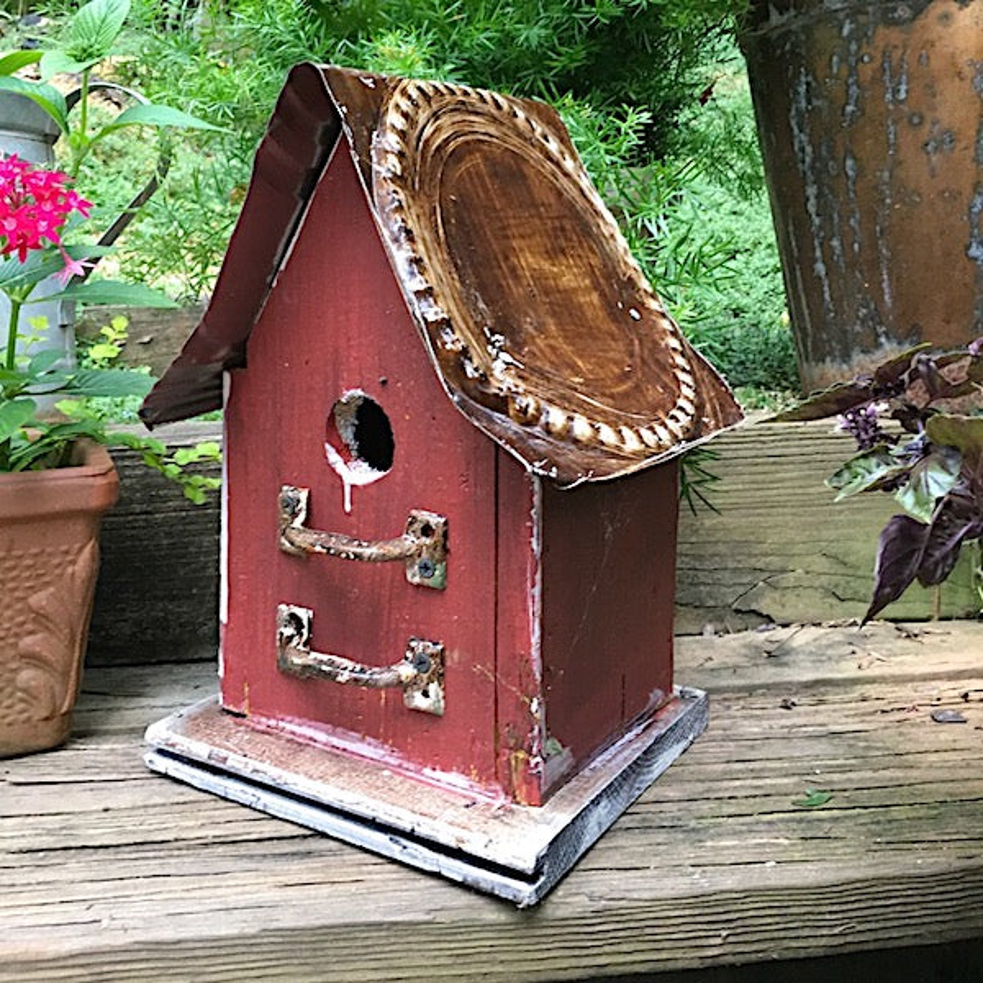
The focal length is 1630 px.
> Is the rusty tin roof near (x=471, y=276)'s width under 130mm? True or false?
False
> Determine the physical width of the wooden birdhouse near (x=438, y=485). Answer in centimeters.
20.1
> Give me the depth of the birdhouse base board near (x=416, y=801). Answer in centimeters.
61.4
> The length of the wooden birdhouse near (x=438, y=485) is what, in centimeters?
30.9
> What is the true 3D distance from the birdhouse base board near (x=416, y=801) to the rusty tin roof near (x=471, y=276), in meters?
0.199
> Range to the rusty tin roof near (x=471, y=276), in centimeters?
61.0
